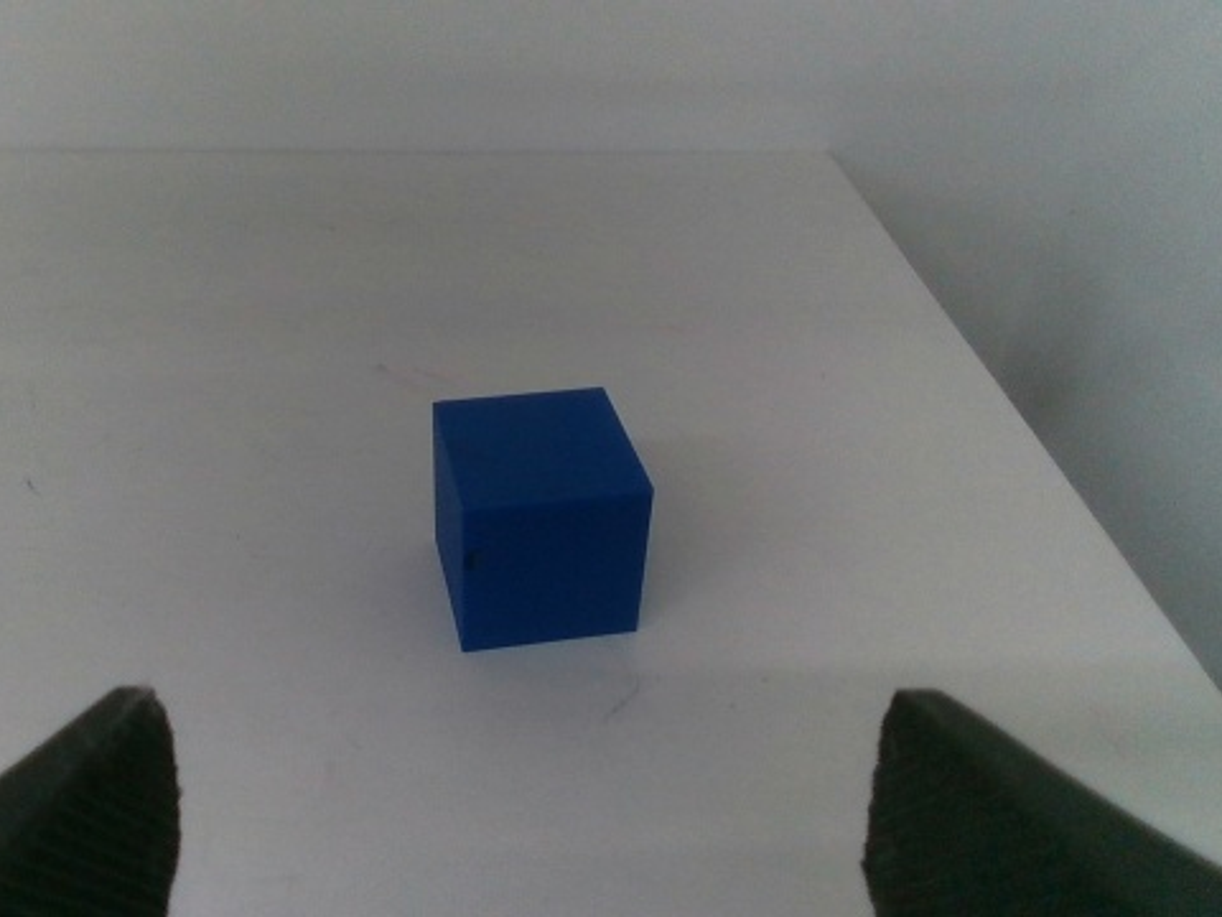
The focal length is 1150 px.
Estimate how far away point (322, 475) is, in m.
0.38
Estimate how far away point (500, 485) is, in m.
0.29
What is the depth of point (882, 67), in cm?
59.6
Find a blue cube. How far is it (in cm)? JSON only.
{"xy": [546, 492], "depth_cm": 28.9}
